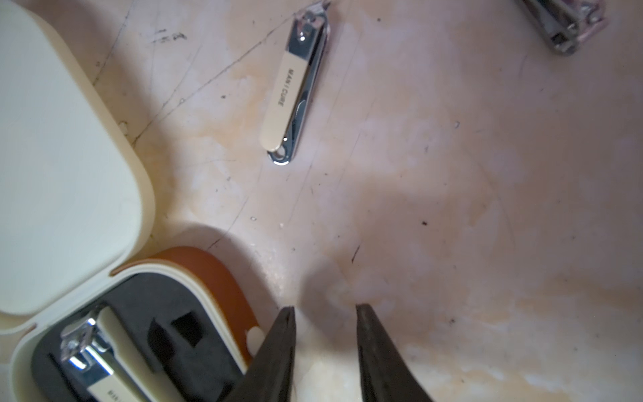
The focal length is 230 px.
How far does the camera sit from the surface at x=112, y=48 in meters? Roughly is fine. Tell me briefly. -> The depth at the surface at x=112, y=48 is 0.10 m.
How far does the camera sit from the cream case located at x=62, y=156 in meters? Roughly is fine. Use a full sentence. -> The depth at the cream case located at x=62, y=156 is 0.11 m.
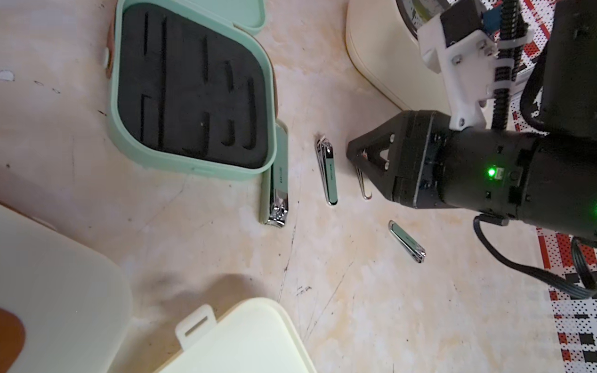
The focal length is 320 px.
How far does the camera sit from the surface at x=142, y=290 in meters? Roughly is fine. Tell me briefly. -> The depth at the surface at x=142, y=290 is 0.17 m.
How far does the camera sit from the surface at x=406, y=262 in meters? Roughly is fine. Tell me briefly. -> The depth at the surface at x=406, y=262 is 0.33 m.
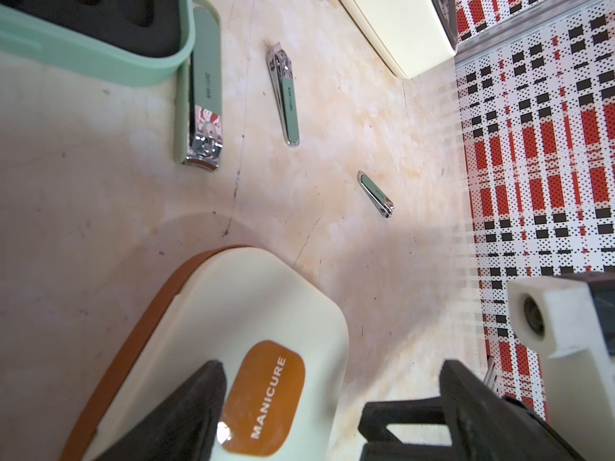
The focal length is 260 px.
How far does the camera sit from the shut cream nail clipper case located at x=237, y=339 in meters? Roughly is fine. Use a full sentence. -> The depth at the shut cream nail clipper case located at x=237, y=339 is 0.11 m.
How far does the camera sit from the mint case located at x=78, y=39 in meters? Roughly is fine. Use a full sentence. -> The depth at the mint case located at x=78, y=39 is 0.09 m.
